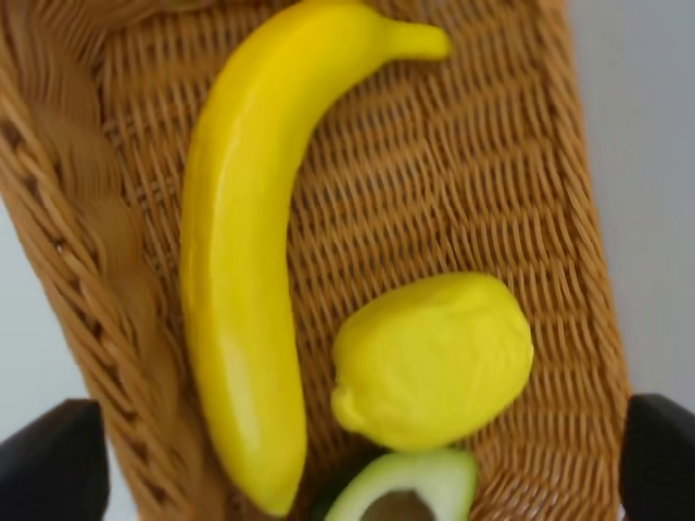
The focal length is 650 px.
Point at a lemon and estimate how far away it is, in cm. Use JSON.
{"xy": [432, 357], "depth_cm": 22.1}
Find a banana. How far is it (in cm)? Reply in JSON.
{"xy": [272, 92], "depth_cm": 20.7}
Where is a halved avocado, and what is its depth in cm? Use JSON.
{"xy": [430, 485], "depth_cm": 25.2}
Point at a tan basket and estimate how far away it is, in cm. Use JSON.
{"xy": [447, 167], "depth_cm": 27.9}
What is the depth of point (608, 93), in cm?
33.5
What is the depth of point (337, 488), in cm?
25.2
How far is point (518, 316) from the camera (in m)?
0.236
